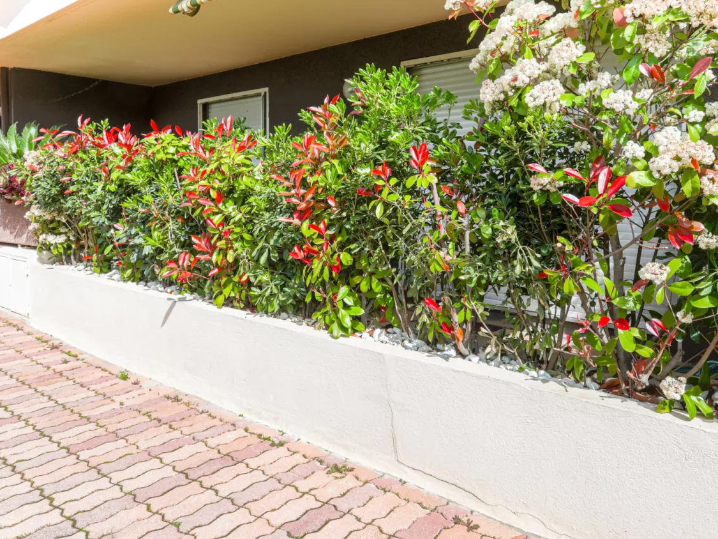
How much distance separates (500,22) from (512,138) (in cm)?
52

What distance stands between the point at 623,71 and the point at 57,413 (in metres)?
4.34

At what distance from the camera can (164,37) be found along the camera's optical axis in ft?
23.8

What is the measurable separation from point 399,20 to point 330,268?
3821 millimetres

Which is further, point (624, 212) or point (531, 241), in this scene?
point (531, 241)

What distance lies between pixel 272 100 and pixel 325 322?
5.29m

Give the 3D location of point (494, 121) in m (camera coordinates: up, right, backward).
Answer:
(0.73, 0.67, -2.89)

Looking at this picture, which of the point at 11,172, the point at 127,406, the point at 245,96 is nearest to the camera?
the point at 127,406

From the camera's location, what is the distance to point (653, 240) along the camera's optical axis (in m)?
2.82

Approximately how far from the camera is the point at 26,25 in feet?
22.9

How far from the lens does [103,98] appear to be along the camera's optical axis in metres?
9.98

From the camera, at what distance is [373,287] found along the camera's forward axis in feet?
11.6

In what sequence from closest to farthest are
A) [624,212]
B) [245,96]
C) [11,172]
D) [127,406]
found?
1. [624,212]
2. [127,406]
3. [11,172]
4. [245,96]

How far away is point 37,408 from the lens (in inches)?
180

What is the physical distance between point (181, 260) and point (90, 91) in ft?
21.8

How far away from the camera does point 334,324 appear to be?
366 cm

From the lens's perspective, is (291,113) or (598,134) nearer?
(598,134)

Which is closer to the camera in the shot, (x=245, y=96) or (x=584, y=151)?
(x=584, y=151)

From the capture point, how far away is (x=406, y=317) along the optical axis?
3.58 metres

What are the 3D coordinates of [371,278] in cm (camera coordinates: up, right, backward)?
(-5, 8, -363)

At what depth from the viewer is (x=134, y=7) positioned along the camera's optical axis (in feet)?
20.3

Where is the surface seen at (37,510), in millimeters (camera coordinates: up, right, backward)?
(-1248, -1669, -3179)

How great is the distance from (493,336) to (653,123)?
4.30 ft
